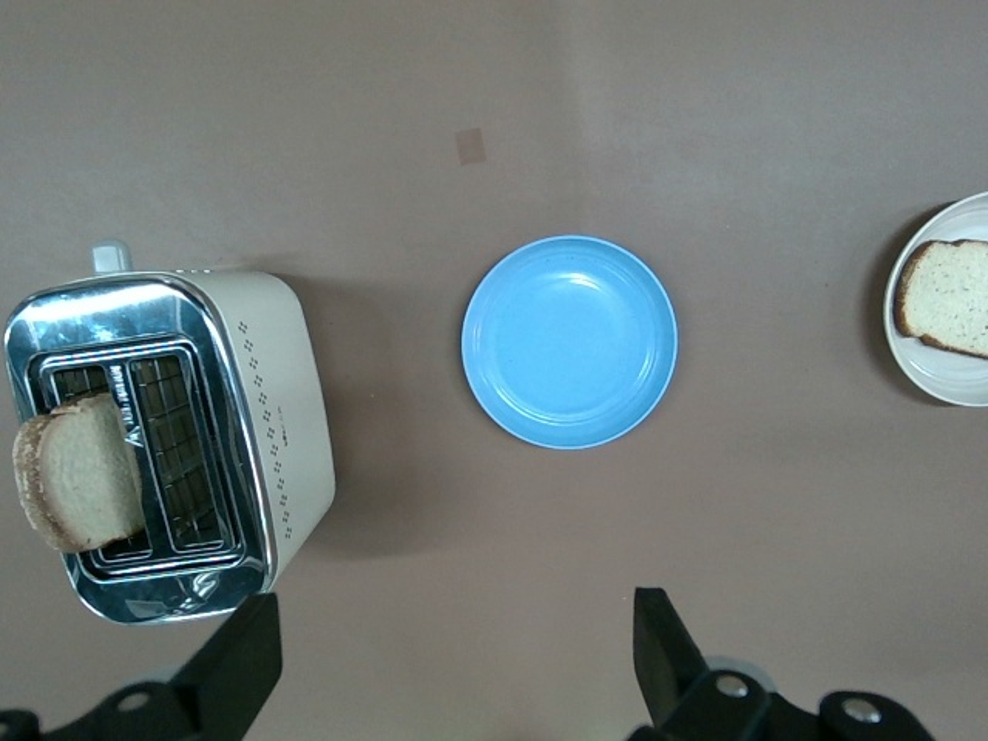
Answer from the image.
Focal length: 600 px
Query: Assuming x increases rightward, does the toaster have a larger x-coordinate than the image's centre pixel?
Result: no
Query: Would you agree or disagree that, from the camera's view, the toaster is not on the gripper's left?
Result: disagree
